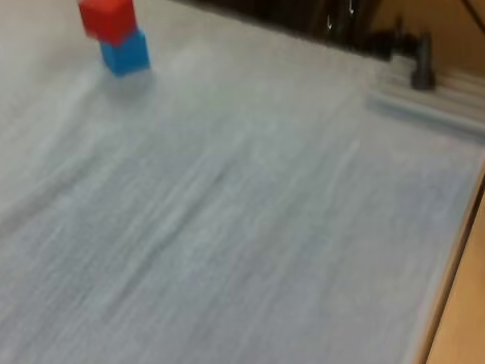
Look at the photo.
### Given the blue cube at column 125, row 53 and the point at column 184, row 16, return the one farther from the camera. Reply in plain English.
The point at column 184, row 16, it's more distant.

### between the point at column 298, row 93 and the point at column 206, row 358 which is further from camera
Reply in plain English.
The point at column 298, row 93 is further away.

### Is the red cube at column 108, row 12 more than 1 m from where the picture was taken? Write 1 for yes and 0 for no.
0

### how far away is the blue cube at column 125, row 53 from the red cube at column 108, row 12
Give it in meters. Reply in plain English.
Around 0.048 m, point to point.

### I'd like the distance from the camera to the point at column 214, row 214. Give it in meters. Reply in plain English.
Approximately 0.549 m.

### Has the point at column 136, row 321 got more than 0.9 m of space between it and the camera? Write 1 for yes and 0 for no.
0

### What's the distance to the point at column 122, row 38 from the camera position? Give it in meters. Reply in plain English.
0.638 m, roughly.

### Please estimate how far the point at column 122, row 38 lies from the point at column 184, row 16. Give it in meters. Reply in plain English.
0.155 m or so.

